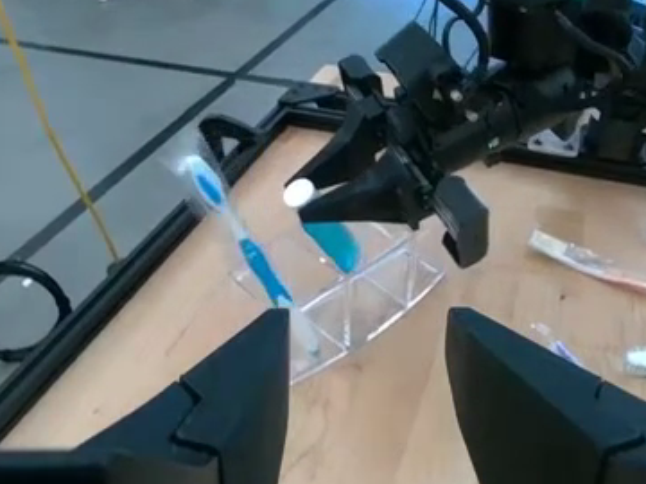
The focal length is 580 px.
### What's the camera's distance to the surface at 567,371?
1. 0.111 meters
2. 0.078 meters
2.

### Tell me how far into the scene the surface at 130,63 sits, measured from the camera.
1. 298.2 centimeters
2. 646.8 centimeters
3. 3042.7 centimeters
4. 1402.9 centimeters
1.

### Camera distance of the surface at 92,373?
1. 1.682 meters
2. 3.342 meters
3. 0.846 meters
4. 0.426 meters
4.

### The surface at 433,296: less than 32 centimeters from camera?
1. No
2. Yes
1.

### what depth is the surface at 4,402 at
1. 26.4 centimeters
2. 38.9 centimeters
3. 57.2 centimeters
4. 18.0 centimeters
2.

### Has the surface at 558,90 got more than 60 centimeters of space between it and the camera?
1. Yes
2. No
2.

